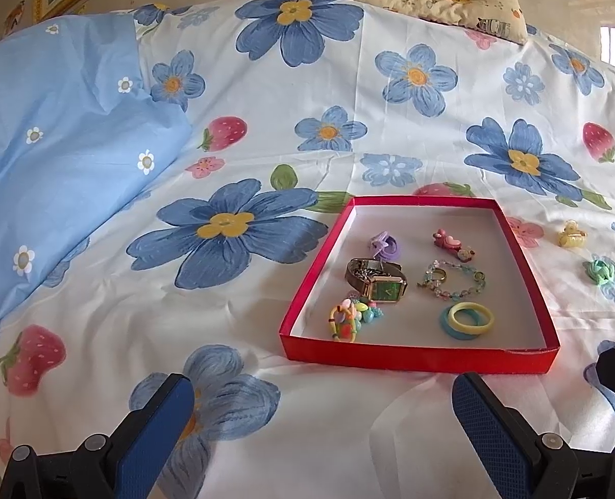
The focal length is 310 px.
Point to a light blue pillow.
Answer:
[27, 165]

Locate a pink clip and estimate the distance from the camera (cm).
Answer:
[453, 244], 33.4 cm

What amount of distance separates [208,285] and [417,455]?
26.7 centimetres

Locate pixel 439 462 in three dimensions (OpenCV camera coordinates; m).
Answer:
(0.069, 0.111, 0.127)

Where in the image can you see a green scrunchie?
(599,272)

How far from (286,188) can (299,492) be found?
0.458 meters

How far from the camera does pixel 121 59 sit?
0.611m

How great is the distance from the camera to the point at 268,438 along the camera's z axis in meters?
0.153

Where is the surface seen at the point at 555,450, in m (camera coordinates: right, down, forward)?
(0.062, 0.048, 0.047)

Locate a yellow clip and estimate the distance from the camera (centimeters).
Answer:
(572,235), 31.0 centimeters

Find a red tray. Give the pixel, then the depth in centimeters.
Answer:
(413, 358), 19.9 centimeters

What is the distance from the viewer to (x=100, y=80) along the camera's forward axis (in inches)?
22.83

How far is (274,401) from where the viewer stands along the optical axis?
0.172 m

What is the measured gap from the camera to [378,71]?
57.3cm

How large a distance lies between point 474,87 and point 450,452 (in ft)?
2.328

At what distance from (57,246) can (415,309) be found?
51.7 centimetres

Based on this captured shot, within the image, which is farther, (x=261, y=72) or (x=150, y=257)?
(x=261, y=72)

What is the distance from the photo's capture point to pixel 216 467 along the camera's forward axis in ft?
0.457

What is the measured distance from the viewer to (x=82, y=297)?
1.066ft

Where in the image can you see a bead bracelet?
[453,282]

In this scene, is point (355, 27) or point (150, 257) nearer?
point (150, 257)

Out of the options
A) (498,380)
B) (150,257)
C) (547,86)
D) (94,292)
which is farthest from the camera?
(547,86)

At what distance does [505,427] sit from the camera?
6.2 centimetres
